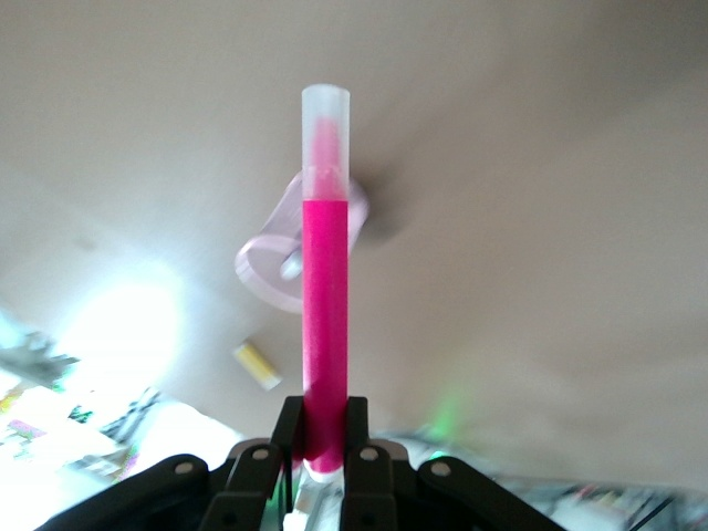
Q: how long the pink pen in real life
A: 0.130 metres
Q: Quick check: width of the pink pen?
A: 0.014 metres
